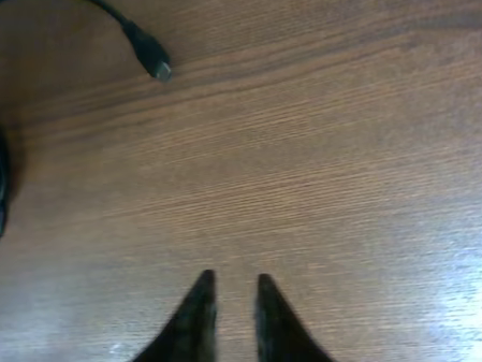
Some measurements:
Left/right offset of the small plug @ 150,54 with respect to the end effector? I need it in cm.
6.5 to the left
Determine, in the wrist camera frame, whether the TCP must shift up or down to point straight at the small plug @ 150,54.
up
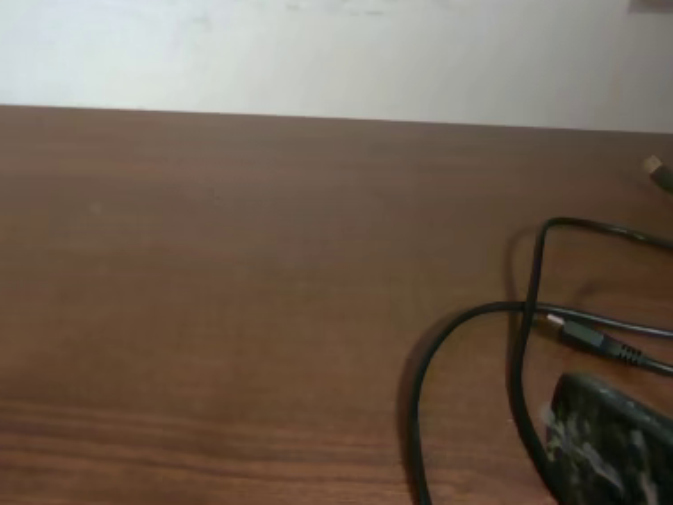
Left/right offset of the small plug @ 581,336 with respect to the end effector? I need it in cm.
18.1 to the right
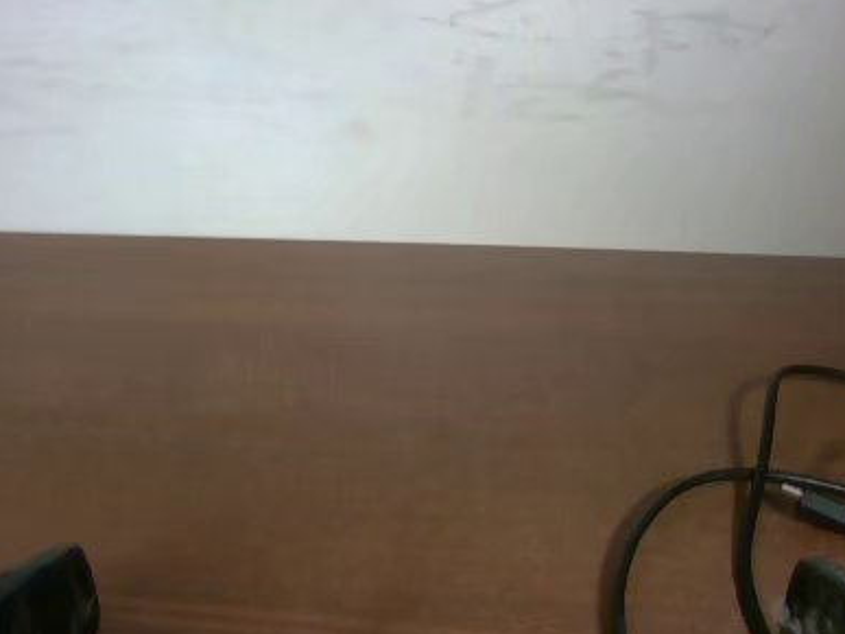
Left/right offset of the small plug @ 822,508 with respect to the end effector? I need it in cm.
17.9 to the right
